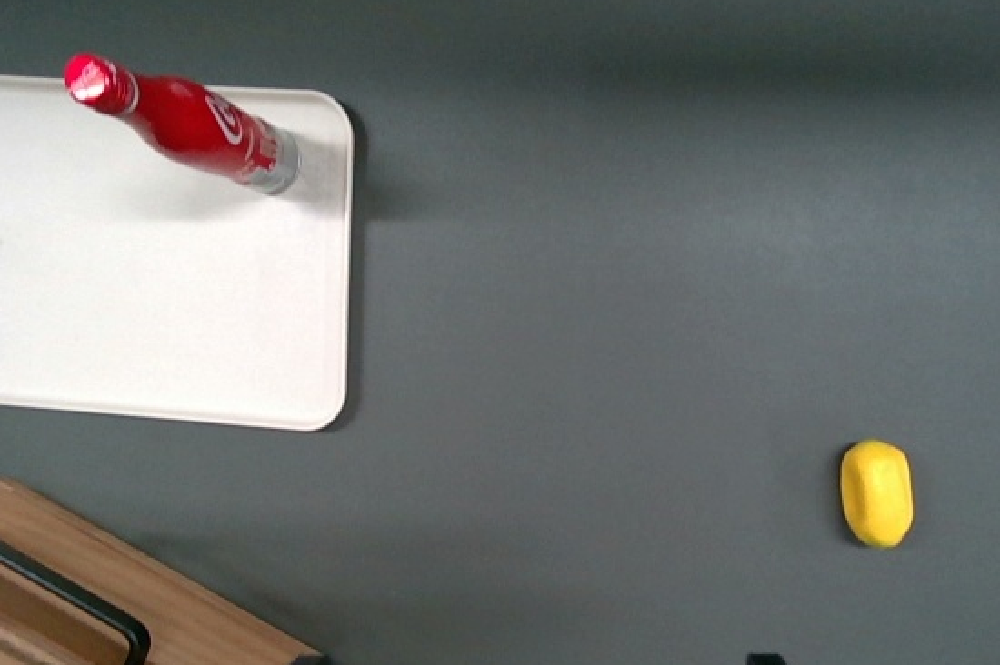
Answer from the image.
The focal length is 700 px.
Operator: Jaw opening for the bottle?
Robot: 0.047m.
